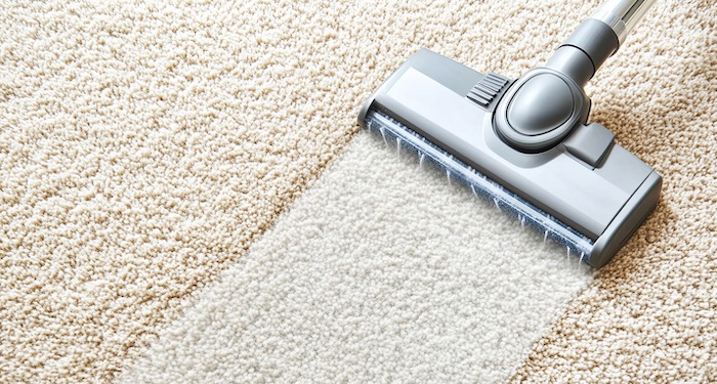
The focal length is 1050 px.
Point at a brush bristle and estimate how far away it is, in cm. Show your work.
Position in the image: (478, 183)
Edges: (366, 116), (589, 251)
Apparent size = sqrt((589 - 366)^2 + (251 - 116)^2) = 261 px
Real size: about 24.0 cm
Distance = focal length * real size / apparent size = 1050 * 24.0 / 261 = 96.6 cm
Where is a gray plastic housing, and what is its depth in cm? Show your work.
Position in the image: (539, 176)
Edges: (389, 78), (645, 217)
Apparent size = sqrt((645 - 389)^2 + (217 - 78)^2) = 291 px
Real size: about 26.0 cm
Distance = focal length * real size / apparent size = 1050 * 26.0 / 291 = 93.8 cm
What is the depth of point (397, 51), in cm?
106.3
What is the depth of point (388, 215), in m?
0.99
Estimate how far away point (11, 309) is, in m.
0.97
